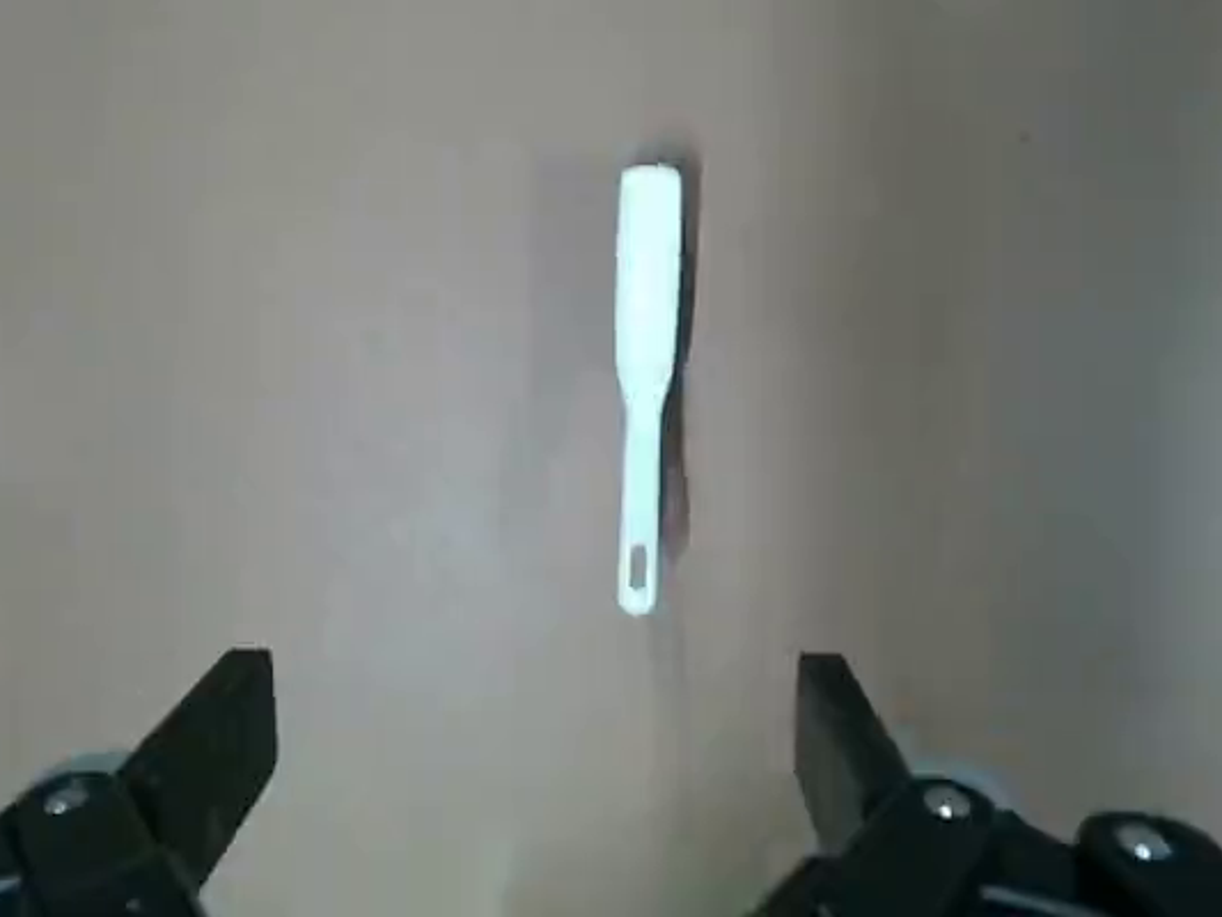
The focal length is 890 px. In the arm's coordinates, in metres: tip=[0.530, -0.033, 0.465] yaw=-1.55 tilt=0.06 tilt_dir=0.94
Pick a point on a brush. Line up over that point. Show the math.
Brush: at (643, 379)
Spot straight below the gripper: (621, 392)
Offset right in the image ≈ 0.014 m
Offset up in the image ≈ 0.015 m
Image right, in the arm's axes = (cos(yaw), sin(yaw)) = (cos(-1.55), sin(-1.55)) = (0.021, -1.000)
Image up, in the arm's axes = (-sin(yaw), cos(yaw)) = (1.000, 0.021)
Move = offset right × image right + offset up × image up = 0.014 × (0.021, -1.000) + 0.015 × (1.000, 0.021) = (0.015, -0.014) m
Goal = tip + move = (0.530, -0.033) + (0.015, -0.014) = (0.545, -0.047) m
Distance to move = √(0.015² + (-0.014)²) = 0.021 m
Lined up already (within 0.02 m)? 0.021 ≥ 0.02, so no
